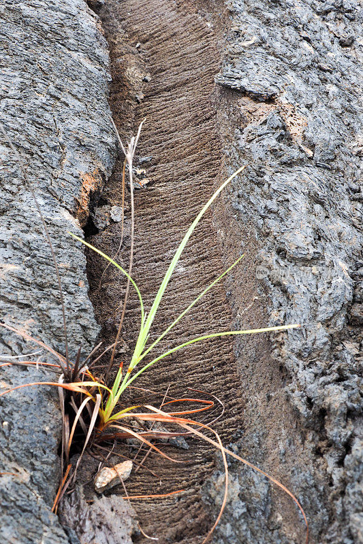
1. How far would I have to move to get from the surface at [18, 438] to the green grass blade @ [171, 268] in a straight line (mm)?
About 166 millimeters
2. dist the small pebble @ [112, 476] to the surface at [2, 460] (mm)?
About 82 millimeters
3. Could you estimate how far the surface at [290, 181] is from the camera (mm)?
About 522 millimeters
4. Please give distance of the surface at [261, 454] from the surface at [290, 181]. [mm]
About 251 millimeters
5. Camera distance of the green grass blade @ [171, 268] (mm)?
About 427 millimeters
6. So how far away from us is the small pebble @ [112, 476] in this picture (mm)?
About 409 millimeters
